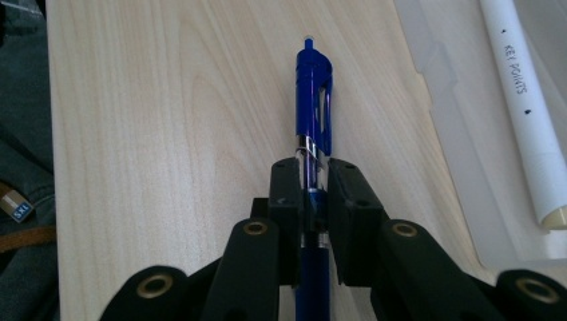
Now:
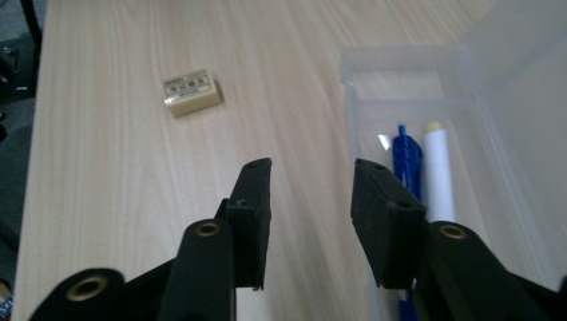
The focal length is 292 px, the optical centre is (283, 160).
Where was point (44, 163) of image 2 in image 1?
[65, 17]
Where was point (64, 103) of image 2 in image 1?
out of view
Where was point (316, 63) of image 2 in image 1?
out of view
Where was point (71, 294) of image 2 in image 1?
on the gripper
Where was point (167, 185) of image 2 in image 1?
[208, 33]
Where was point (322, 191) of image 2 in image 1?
[374, 34]
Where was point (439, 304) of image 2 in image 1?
on the gripper
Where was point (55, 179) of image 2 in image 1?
[80, 31]
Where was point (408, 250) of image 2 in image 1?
on the gripper
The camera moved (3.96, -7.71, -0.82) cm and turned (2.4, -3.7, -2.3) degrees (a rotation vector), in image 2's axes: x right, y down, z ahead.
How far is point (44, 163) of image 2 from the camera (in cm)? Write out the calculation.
Same point in image 1: (65, 17)
Lens distortion: small
Corrected for the turn = (65, 17) rotated by (-2.4, 3.7, 2.3) degrees = (102, 30)
Shift in y = 30 - 163 = -133 px
Pixels from centre = 30 - 160 = -130 px
Depth = (focal length * move down - pixels from centre * move ahead) / shift = (292 * (-7.71) - (-130) * (-0.82)) / (-133) = (-2251.32 - 106.6) / (-133) = -2357.92 / (-133) = 17.7 cm
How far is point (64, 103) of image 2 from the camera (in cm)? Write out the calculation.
Same point in image 1: out of view, so can't triangulate
Depth: about 19.4 cm
